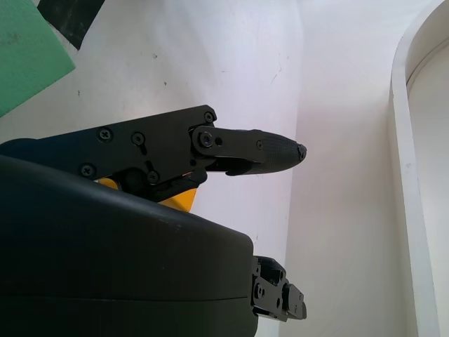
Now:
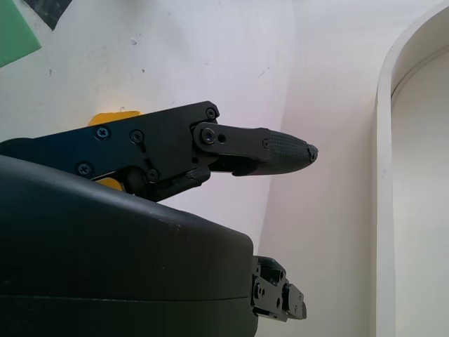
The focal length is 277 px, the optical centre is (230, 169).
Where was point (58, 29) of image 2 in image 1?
[83, 48]
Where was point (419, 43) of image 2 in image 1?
[430, 30]
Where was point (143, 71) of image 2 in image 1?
[165, 84]
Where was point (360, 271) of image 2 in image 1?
[392, 270]
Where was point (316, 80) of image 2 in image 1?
[326, 78]
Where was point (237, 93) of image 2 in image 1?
[253, 98]
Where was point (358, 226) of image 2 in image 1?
[385, 223]
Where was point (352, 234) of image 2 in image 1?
[379, 233]
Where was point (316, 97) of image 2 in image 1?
[327, 95]
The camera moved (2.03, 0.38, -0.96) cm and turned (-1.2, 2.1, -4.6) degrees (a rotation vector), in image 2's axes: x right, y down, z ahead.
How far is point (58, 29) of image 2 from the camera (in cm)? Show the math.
Same point in image 1: (83, 48)
Lens distortion: small
Corrected for the turn = (83, 48) rotated by (1.2, -2.1, 4.6) degrees = (79, 26)
Parallax in x = 79 - 58 = 21 px
Pixels from centre = 79 - 230 = -151 px
Depth = (focal length * move right - pixels from centre * move ahead) / parallax = (277 * 2.03 - (-151) * (-0.96)) / 21 = (562.31 - 144.96) / 21 = 417.35 / 21 = 19.9 cm
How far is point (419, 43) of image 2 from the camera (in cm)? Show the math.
Same point in image 1: (430, 30)
Lens distortion: small
Corrected for the turn = (430, 30) rotated by (1.2, -2.1, 4.6) degrees = (427, 42)
Parallax in x = 427 - 419 = 8 px, too small to triangulate
Depth by eye ~ 90.9 cm
